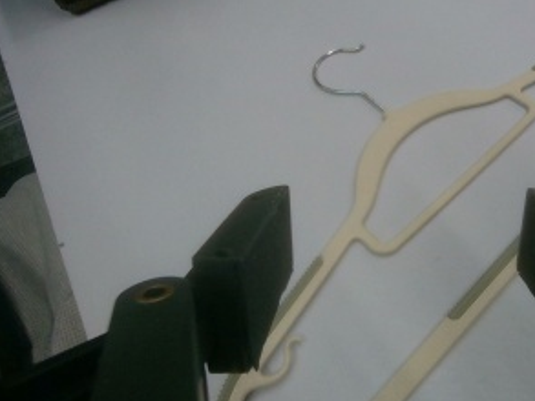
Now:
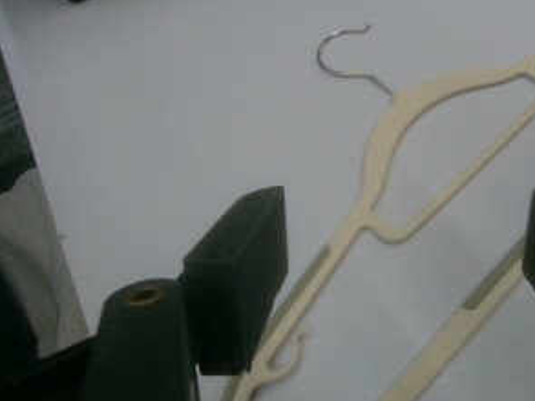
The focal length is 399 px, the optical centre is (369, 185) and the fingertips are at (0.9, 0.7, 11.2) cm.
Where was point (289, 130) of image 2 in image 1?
[284, 144]
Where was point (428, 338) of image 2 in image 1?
[413, 346]
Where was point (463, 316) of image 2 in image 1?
[448, 325]
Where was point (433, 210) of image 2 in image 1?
[422, 223]
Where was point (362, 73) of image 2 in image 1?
[355, 92]
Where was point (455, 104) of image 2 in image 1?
[444, 123]
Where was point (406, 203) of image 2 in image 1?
[395, 216]
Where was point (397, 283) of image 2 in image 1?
[385, 293]
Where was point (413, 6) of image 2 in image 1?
[406, 27]
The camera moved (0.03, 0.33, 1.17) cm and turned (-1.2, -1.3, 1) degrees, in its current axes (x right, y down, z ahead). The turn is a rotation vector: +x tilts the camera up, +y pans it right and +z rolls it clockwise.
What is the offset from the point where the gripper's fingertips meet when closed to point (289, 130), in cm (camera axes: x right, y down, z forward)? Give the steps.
Match in image 1: (284, 144)
Lens distortion: small
With the camera's turn undone = (284, 144) rotated by (1.2, 1.3, -1) degrees = (292, 137)
Shift in y = 137 − 130 = 7 px, too small to triangulate
Depth by eye ≈ 26.0 cm
Right of the camera = (x − centre x) × depth / focal length = (289 − 369) × 26.0 / 399 = -5.2 cm
Down from the camera = (y − centre y) × depth / focal length = (130 − 185) × 26.0 / 399 = -3.6 cm
From the fingertips = (right, down, depth) − fingertips = (-5.2, -3.6, 26.0) − (0.9, 0.7, 11.2) = (-6.1, -4.3, 14.8) cm
Would the fingertips close on that exact spot? no
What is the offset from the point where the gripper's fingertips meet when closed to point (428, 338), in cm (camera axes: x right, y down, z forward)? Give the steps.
Match in image 1: (413, 346)
Lens distortion: small
With the camera's turn undone = (413, 346) rotated by (1.2, 1.3, -1) degrees = (425, 336)
Shift in x = 425 − 428 = -3 px, too small to triangulate
Depth by eye ≈ 19.2 cm
Right of the camera = (x − centre x) × depth / focal length = (428 − 369) × 19.2 / 399 = 2.8 cm
Down from the camera = (y − centre y) × depth / focal length = (338 − 185) × 19.2 / 399 = 7.4 cm
From the fingertips = (right, down, depth) − fingertips = (2.8, 7.4, 19.2) − (0.9, 0.7, 11.2) = (1.9, 6.7, 8.0) cm
Would the fingertips close on that exact spot? no
